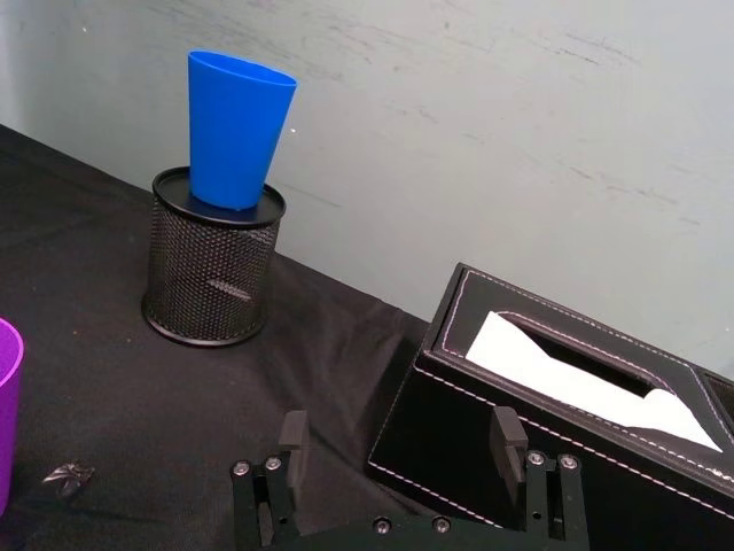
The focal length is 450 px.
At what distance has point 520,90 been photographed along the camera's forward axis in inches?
23.27

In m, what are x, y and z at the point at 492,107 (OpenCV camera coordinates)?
(0.171, -0.229, 0.609)

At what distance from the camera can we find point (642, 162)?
22.84 inches

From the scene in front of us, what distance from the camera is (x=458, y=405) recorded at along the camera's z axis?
0.220m

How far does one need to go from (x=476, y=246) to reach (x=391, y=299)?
0.565 feet

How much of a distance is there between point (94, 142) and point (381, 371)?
0.786m

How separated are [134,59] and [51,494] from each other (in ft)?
2.468

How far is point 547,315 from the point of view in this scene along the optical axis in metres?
0.287

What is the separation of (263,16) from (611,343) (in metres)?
0.640

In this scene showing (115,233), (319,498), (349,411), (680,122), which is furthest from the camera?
(680,122)

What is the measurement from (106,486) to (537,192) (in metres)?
0.598

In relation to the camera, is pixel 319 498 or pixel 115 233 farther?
pixel 115 233

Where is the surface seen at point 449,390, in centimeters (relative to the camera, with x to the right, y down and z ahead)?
(4.0, 5.6, 21.9)

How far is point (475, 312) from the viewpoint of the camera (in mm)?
264

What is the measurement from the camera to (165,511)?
8.21 inches

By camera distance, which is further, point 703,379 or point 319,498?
point 703,379

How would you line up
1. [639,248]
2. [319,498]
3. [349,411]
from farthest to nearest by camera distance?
[639,248]
[349,411]
[319,498]

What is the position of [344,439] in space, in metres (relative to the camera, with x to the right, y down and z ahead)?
(-0.013, 0.100, 0.276)

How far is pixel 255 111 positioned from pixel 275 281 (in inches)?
7.18

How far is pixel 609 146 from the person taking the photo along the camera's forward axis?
58.4 centimetres

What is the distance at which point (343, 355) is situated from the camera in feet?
1.126

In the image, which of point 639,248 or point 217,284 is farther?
point 639,248

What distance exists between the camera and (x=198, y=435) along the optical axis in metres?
0.248
